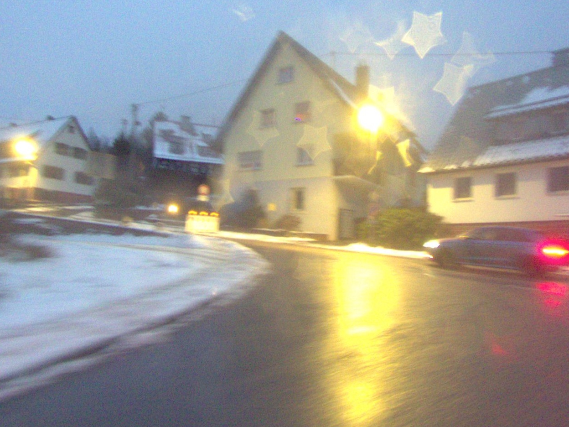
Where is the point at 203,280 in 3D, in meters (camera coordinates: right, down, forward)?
(-1.45, 1.16, 7.98)

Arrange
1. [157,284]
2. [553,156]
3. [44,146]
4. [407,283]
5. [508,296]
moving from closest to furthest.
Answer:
[157,284] → [508,296] → [407,283] → [553,156] → [44,146]

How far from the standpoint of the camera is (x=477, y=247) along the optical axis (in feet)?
46.6

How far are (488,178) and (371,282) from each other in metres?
14.1

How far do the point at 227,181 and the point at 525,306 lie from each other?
26.4 meters

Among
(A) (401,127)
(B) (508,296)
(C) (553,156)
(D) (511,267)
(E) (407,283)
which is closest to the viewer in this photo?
(B) (508,296)

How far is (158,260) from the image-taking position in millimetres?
10066

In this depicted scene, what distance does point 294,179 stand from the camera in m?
29.7

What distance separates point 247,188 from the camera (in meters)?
30.2

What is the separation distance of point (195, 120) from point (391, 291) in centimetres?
511

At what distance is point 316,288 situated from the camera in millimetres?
9038

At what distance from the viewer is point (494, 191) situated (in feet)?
70.0

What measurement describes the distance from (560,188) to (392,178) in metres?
13.6

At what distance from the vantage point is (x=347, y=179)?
28907 mm

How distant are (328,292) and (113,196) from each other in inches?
1375

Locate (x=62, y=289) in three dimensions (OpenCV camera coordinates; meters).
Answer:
(-3.50, 1.16, 6.88)

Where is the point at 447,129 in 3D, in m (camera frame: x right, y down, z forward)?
(8.74, -4.36, 25.16)

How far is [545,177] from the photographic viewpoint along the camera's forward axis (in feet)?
65.0

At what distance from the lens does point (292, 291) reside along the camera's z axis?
848 centimetres

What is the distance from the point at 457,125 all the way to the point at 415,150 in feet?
34.5

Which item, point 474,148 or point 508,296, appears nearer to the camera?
point 508,296

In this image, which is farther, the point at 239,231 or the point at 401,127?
the point at 401,127

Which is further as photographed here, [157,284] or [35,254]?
[35,254]
